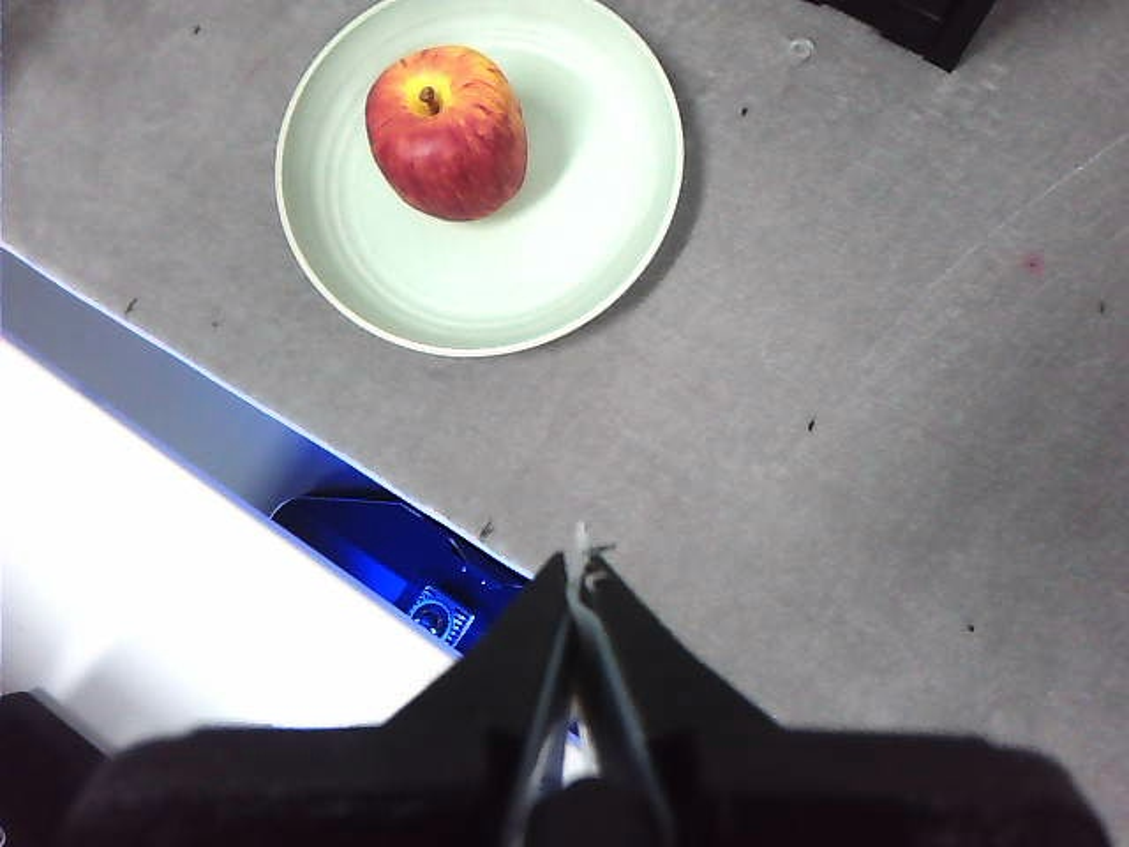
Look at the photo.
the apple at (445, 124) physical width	6.7 centimetres
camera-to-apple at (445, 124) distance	33.9 centimetres
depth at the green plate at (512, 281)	39.4 centimetres
